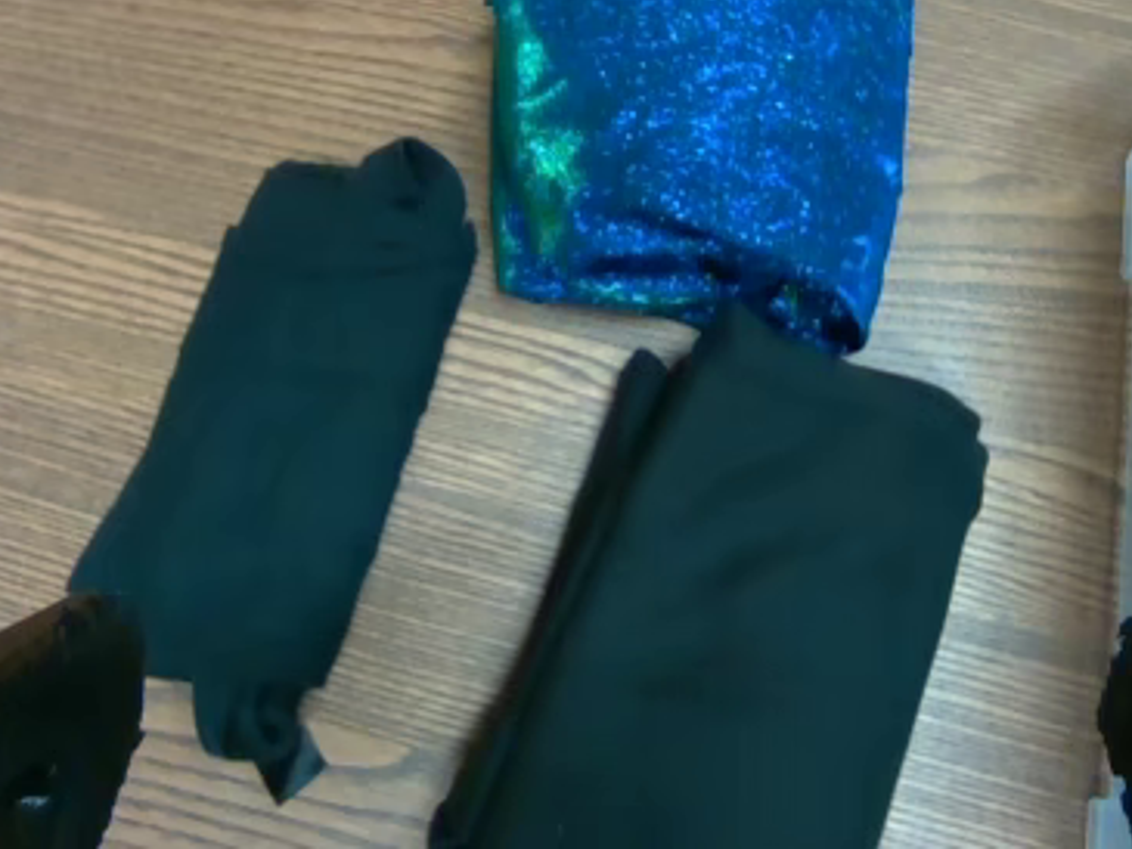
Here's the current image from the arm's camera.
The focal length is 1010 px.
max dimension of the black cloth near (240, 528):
19 cm
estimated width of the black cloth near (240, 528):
9 cm
